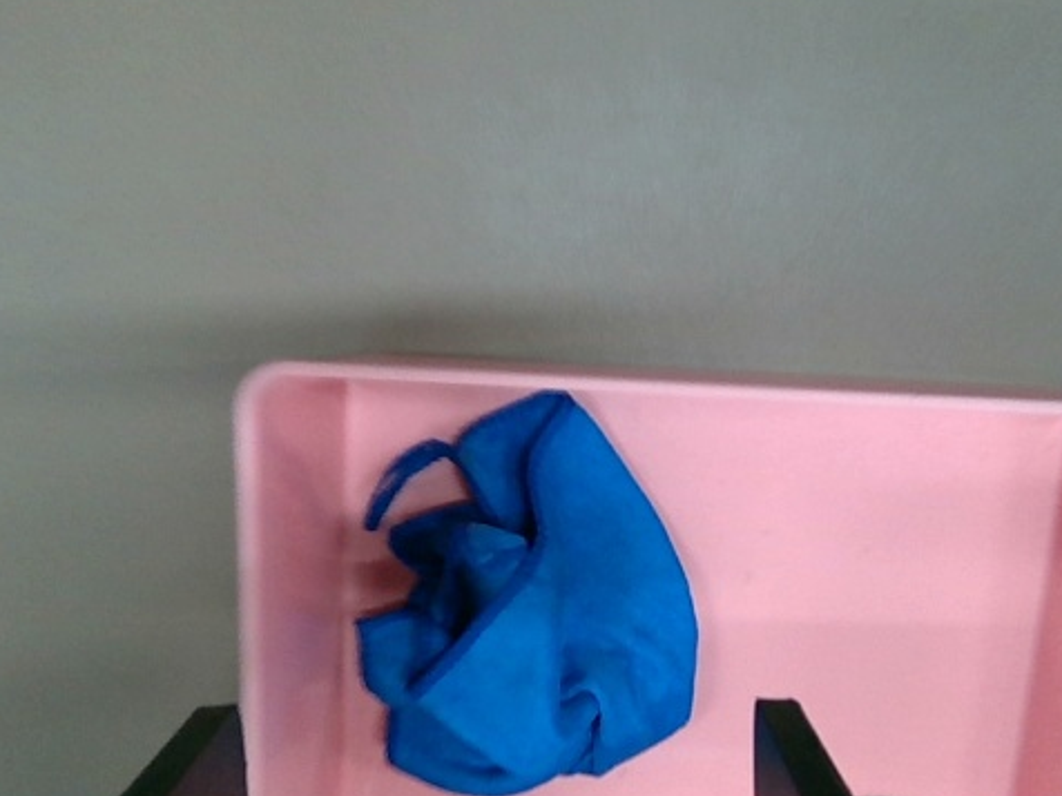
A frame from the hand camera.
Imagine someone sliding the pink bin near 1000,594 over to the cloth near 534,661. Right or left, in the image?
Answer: Left
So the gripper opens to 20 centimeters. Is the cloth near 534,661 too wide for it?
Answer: No
